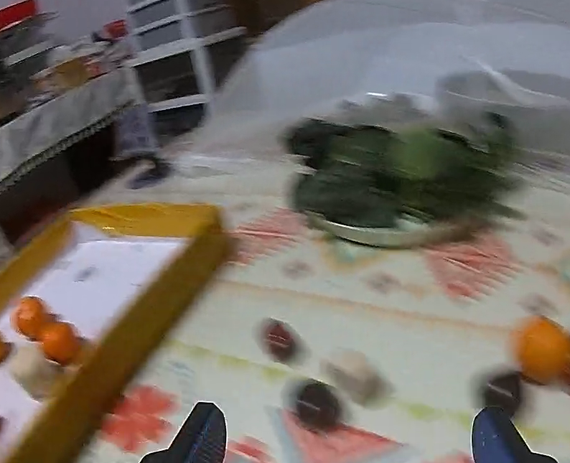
* **measured depth of the dark fruits at (x=319, y=403) (centimeters):** 21
* **measured depth of the orange at (x=545, y=349) (centimeters):** 19
* **measured depth of the surface at (x=1, y=253) (centimeters):** 97
